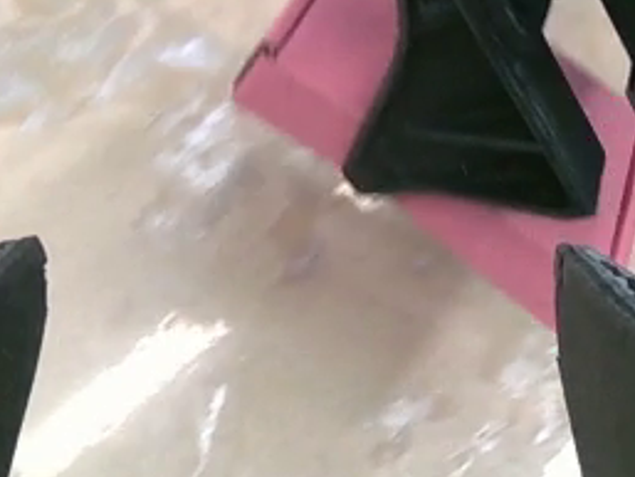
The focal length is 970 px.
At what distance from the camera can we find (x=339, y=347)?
375mm

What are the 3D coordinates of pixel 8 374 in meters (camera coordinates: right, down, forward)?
(-0.042, 0.018, 0.136)

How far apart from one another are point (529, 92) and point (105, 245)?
0.206 m

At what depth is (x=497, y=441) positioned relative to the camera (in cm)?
37.4

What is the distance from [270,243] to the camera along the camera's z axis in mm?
384

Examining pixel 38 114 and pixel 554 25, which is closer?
pixel 38 114

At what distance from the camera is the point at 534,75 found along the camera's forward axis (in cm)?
21.4

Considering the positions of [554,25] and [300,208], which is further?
[554,25]

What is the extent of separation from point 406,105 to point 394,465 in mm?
164

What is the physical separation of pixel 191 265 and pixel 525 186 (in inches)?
6.54

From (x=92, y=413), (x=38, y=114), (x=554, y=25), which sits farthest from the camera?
(x=554, y=25)

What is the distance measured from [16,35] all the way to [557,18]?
0.806 ft

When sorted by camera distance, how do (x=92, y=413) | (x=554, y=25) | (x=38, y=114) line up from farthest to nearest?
(x=554, y=25)
(x=38, y=114)
(x=92, y=413)

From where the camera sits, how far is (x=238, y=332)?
0.369m

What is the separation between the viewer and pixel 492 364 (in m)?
0.383

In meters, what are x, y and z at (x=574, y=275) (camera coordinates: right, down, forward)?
(0.036, 0.005, 0.135)

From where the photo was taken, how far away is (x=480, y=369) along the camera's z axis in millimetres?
382

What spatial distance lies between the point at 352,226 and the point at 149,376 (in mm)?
98

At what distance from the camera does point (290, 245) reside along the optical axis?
38.5 centimetres

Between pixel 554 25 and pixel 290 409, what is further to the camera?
pixel 554 25

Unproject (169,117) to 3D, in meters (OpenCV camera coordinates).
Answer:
(-0.061, -0.050, 0.395)

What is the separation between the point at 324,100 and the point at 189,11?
164 mm

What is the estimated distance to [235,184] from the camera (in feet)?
1.279
